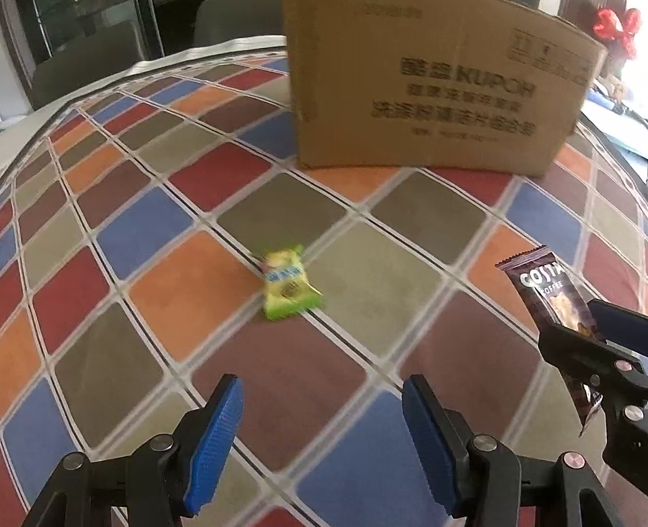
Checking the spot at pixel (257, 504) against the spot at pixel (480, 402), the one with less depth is the spot at pixel (257, 504).
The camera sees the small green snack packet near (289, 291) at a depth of 6.5 inches.
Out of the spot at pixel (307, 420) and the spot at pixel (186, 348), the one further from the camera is the spot at pixel (186, 348).
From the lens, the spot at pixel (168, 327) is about 6.5 inches away.
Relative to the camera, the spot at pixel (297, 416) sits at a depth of 5.4 inches.
